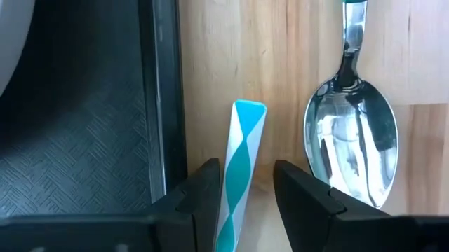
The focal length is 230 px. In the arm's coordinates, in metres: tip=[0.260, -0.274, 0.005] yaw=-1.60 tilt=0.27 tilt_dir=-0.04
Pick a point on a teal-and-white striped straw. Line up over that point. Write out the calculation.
Teal-and-white striped straw: pixel (241, 168)
Spot straight below the gripper: (247, 167)
Gap right in the picture: about -0.003 m
Gap up in the picture: about 0.002 m
Picture right, in the arm's axes = (cos(yaw), sin(yaw)) = (cos(-1.60), sin(-1.60)) = (-0.029, -1.000)
Picture up, in the arm's axes = (-sin(yaw), cos(yaw)) = (1.000, -0.029)
Move = gap right * picture right + gap up * picture up = -0.003 * (-0.029, -1.000) + 0.002 * (1.000, -0.029) = (0.002, 0.003) m
Target = tip + move = (0.260, -0.274) + (0.002, 0.003) = (0.262, -0.271) m
Length of the move = sqrt(0.002^2 + 0.003^2) = 0.004 m
Lined up before the move (within 0.02 m)? 0.004 < 0.02, so yes
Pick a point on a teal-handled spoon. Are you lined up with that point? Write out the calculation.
Teal-handled spoon: pixel (351, 146)
Spot straight below the gripper: (247, 167)
Gap right in the picture: about 0.044 m
Gap up in the picture: about 0.011 m
Picture right, in the arm's axes = (cos(yaw), sin(yaw)) = (cos(-1.60), sin(-1.60)) = (-0.029, -1.000)
Picture up, in the arm's axes = (-sin(yaw), cos(yaw)) = (1.000, -0.029)
Move = gap right * picture right + gap up * picture up = 0.044 * (-0.029, -1.000) + 0.011 * (1.000, -0.029) = (0.010, -0.044) m
Target = tip + move = (0.260, -0.274) + (0.010, -0.044) = (0.270, -0.318) m
Length of the move = sqrt(0.010^2 + (-0.044)^2) = 0.045 m
Lined up (within 0.02 m)? 0.045 >= 0.02, so no
